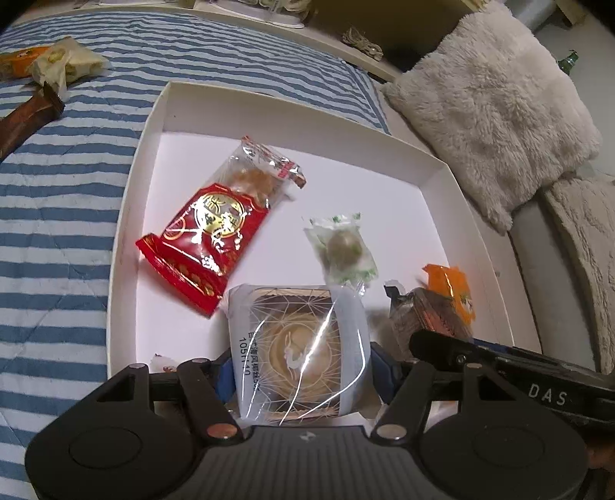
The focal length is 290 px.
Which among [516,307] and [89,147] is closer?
[89,147]

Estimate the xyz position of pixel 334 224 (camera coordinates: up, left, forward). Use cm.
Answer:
(4.4, -2.2, 22.6)

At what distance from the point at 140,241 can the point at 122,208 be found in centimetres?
2.8

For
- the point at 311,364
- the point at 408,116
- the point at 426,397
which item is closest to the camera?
the point at 426,397

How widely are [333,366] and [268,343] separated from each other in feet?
0.105

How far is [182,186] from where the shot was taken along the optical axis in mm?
197

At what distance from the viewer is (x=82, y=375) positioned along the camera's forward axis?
120 millimetres

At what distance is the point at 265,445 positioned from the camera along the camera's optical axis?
0.056m

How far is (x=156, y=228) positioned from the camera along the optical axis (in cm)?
17.5

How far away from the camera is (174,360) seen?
15.2 cm

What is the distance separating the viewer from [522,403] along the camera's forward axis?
2.34 inches

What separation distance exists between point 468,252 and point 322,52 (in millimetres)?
446

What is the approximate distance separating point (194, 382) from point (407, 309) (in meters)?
0.149

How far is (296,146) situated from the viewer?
10.41 inches

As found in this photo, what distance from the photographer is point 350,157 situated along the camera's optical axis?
292 mm

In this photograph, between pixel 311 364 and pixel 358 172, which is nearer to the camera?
pixel 311 364

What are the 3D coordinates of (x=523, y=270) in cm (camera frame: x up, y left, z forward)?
(2.1, -46.8, 49.2)

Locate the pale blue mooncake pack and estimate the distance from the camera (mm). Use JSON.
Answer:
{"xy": [298, 356], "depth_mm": 129}
